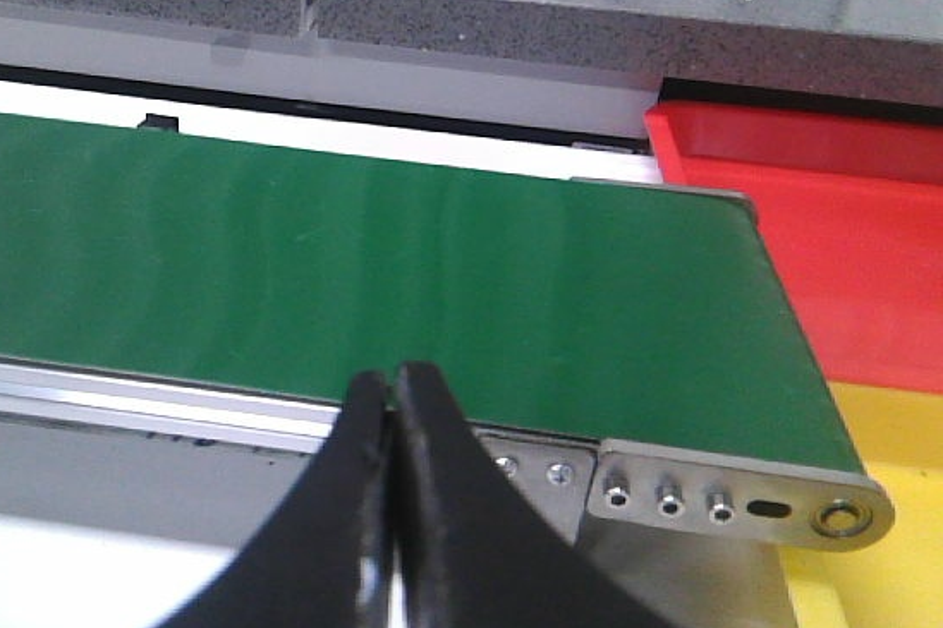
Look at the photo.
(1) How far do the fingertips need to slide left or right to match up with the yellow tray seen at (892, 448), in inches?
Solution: 7.4 to the right
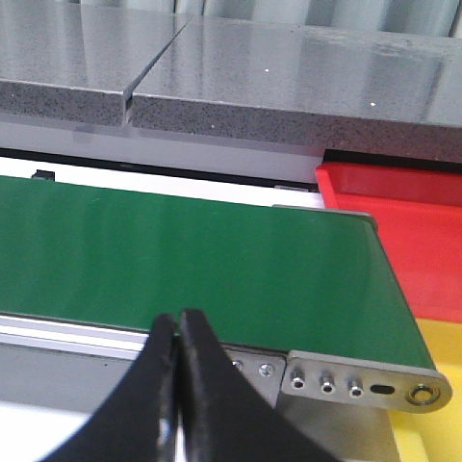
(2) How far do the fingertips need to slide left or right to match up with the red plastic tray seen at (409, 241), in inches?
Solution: 8.8 to the right
